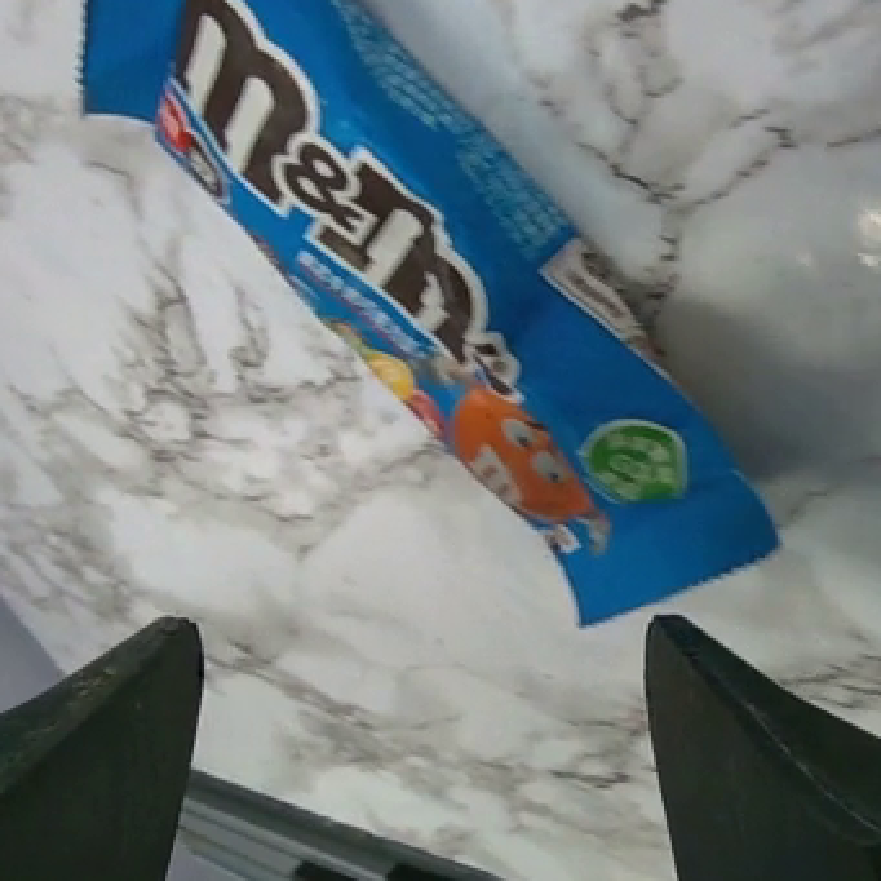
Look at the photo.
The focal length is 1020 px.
the blue packet at (383, 200) distance along gripper axis: 52mm
the blue packet at (383, 200) lateral offset: 5mm to the left
